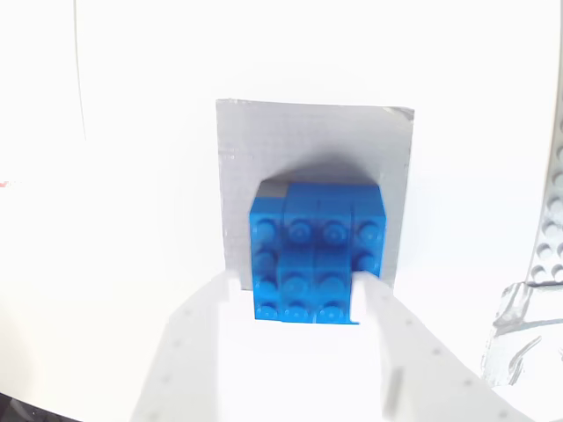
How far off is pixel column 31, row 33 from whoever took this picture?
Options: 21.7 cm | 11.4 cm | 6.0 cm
11.4 cm
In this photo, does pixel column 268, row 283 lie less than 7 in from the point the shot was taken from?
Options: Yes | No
Yes
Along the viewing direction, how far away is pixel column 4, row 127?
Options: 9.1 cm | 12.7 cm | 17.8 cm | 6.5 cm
12.7 cm
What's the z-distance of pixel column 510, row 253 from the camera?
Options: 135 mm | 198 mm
135 mm
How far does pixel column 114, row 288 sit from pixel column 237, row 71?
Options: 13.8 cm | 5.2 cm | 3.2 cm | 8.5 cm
8.5 cm
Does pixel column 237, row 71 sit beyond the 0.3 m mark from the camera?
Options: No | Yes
No
